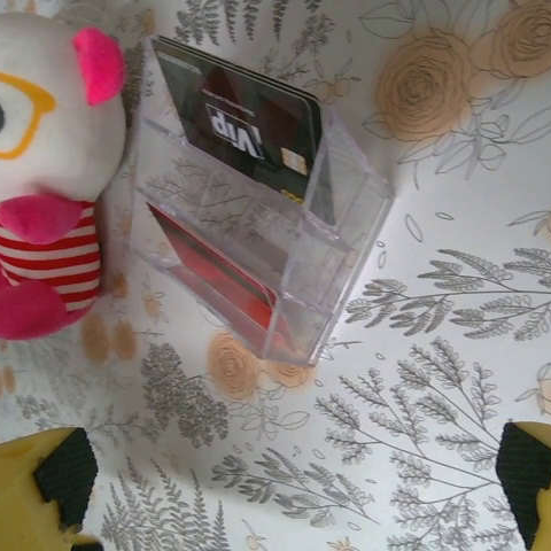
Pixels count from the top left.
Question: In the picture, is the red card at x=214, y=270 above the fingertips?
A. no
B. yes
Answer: B

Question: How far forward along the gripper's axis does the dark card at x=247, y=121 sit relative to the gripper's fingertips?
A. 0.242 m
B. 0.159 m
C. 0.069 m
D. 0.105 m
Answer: D

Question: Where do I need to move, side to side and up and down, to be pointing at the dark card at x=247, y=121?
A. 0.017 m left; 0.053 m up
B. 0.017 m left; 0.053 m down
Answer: A

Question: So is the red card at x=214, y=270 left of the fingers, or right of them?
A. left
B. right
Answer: A

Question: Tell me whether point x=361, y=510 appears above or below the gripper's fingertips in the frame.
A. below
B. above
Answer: A

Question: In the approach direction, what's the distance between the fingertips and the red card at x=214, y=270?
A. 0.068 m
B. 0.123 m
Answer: B

